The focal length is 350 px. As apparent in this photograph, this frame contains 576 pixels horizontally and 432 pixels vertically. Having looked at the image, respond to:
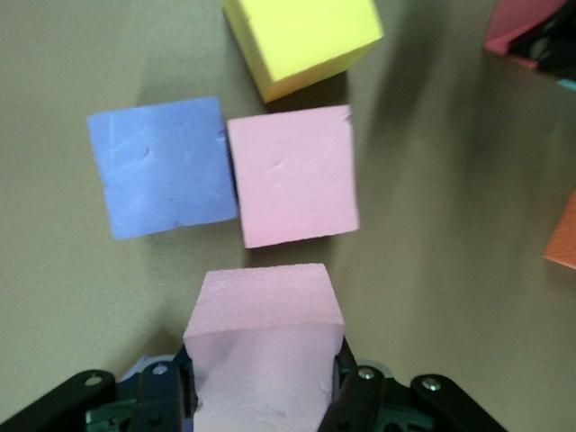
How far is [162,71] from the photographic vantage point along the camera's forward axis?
0.209m

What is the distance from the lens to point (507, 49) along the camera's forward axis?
231mm

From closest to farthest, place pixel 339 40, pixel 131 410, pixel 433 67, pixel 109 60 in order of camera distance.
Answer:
1. pixel 131 410
2. pixel 339 40
3. pixel 109 60
4. pixel 433 67

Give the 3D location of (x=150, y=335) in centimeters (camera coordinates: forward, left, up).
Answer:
(23.4, 9.4, -7.8)

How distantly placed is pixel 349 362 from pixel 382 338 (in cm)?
15.2

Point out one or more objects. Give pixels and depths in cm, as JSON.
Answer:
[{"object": "pale pink block", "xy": [265, 333], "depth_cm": 12.3}]

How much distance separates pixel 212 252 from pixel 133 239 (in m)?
0.051

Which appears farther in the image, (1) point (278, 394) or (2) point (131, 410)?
(1) point (278, 394)

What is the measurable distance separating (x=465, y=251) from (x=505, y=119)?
0.100 metres

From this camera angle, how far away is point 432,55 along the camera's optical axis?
9.20 inches

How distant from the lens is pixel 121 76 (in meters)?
0.206

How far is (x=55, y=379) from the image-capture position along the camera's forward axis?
22.8 centimetres

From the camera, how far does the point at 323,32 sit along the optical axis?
0.159 metres

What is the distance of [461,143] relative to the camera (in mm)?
247

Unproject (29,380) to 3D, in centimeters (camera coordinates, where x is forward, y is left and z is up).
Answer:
(22.6, 17.1, -10.5)

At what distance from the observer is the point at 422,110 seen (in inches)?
9.40

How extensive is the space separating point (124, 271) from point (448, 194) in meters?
0.230

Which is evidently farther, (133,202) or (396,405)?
(133,202)
